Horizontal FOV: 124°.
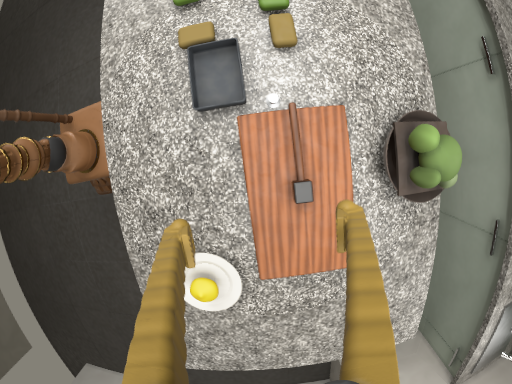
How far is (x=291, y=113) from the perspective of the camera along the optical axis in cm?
61.9

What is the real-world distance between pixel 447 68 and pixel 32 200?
386.2cm

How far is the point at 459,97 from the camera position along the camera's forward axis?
41.16 inches

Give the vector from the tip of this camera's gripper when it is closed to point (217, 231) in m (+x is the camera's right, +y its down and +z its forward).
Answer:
(-0.128, 0.087, 0.500)

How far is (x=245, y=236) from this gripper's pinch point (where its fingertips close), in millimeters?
511

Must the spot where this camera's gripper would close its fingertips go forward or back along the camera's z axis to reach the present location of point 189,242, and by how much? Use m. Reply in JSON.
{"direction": "back", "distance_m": 0.036}

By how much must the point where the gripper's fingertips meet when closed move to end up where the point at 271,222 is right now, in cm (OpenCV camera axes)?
(3.8, 5.4, 46.9)

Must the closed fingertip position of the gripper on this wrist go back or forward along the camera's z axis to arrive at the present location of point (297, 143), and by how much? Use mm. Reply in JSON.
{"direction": "forward", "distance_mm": 402}

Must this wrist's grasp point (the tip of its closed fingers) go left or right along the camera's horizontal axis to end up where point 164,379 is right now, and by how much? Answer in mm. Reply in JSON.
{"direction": "left", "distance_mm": 37}

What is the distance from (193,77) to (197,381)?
9.700 ft

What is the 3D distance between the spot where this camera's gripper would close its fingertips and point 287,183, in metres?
0.458

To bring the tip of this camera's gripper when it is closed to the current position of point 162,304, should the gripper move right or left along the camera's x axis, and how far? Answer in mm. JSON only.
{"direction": "left", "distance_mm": 52}

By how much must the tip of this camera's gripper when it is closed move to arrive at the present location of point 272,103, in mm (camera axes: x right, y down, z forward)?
(39, -285, 404)

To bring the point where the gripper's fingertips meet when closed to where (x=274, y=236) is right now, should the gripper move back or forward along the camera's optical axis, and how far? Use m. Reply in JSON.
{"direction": "forward", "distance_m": 0.477}

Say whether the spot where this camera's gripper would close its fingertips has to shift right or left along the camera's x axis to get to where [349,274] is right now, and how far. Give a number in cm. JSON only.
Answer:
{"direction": "right", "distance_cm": 4.0}

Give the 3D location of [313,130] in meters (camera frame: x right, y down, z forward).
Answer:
(0.163, -0.175, 0.646)

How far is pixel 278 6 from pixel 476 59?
1248 mm

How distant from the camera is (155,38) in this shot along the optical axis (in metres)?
0.621

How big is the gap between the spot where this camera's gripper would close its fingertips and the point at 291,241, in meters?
0.502

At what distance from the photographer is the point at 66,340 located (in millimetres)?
2139
